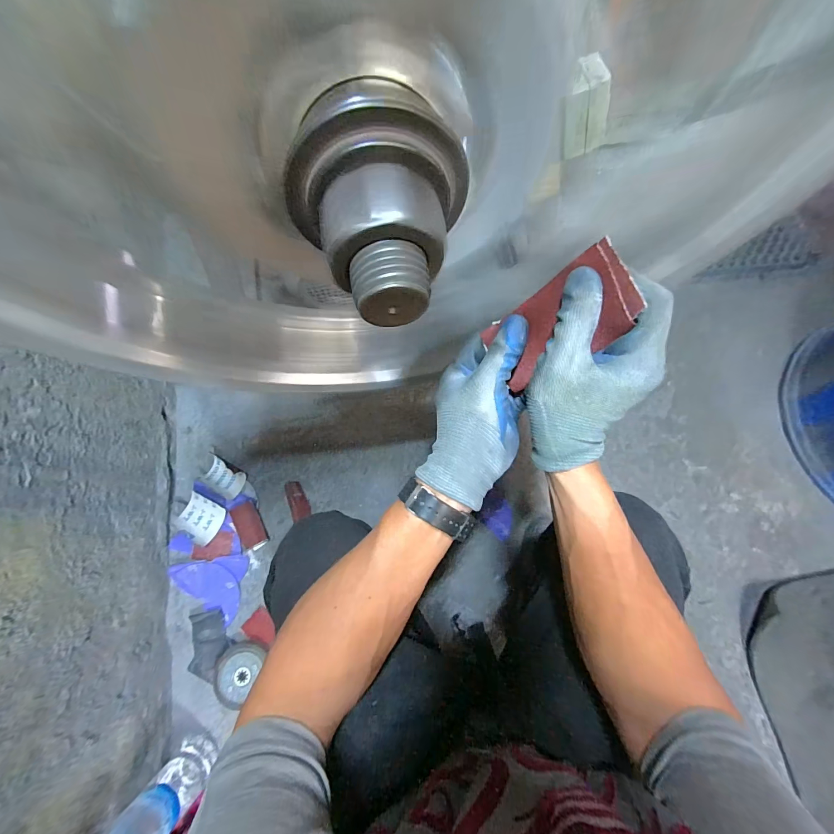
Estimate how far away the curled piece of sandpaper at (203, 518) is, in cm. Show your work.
Opposite edges: (217, 503), (194, 543)
Actual size ≈ 10.0 cm
Size in pixels = √((217 − 194)² + (543 − 503)²) = 46 px
Focal length ≈ 360 px
Depth = focal length × actual size ÷ size in pixels = 360 × 10.0 ÷ 46 = 78.3 cm
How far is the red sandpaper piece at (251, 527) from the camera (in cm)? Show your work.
Opposite edges: (240, 502), (258, 547)
Actual size ≈ 10.8 cm
Size in pixels = √((258 − 240)² + (547 − 502)²) = 48 px
Depth = focal length × actual size ÷ size in pixels = 360 × 10.8 ÷ 48 = 81.0 cm
